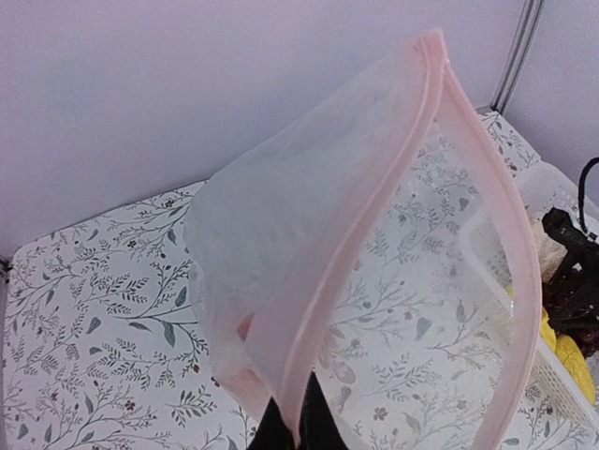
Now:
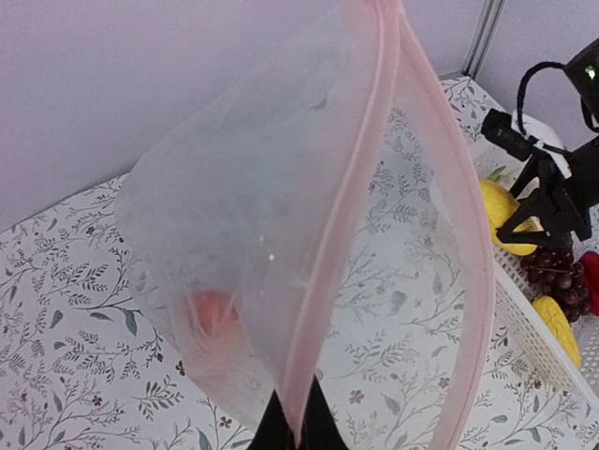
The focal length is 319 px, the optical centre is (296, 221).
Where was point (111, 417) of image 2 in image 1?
[143, 422]
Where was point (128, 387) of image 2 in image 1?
[163, 395]
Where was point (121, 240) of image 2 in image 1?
[162, 256]
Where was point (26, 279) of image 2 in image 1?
[64, 285]
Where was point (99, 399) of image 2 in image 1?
[132, 404]
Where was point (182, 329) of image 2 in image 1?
[220, 343]
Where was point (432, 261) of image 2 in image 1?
[457, 290]
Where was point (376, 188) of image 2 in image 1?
[407, 220]
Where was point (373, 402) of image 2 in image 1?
[395, 420]
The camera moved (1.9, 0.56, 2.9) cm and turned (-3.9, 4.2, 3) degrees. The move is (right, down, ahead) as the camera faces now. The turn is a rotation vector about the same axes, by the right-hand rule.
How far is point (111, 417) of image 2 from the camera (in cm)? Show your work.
Match in image 1: (143, 422)
Lens distortion: too large to triangulate
Depth ≈ 28.7 cm
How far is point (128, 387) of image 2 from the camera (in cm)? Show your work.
Match in image 1: (163, 395)
Lens distortion: too large to triangulate
Depth ≈ 30.8 cm
